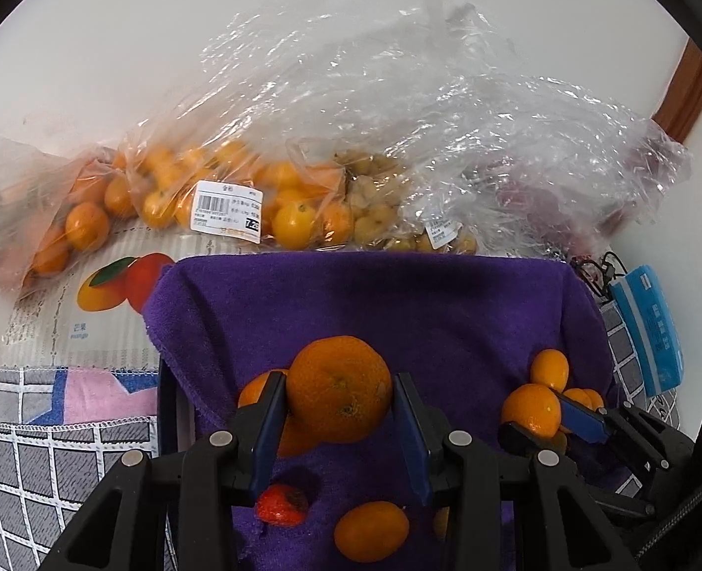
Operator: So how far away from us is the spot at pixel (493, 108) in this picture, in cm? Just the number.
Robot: 17.3
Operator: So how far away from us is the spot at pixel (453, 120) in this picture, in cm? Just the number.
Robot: 18.9
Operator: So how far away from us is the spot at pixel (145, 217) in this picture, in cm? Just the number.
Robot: 18.9
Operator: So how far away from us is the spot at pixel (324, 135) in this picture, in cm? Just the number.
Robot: 19.8
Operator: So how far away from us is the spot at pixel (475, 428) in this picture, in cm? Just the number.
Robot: 16.8
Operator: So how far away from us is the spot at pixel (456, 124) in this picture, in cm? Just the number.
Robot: 18.9
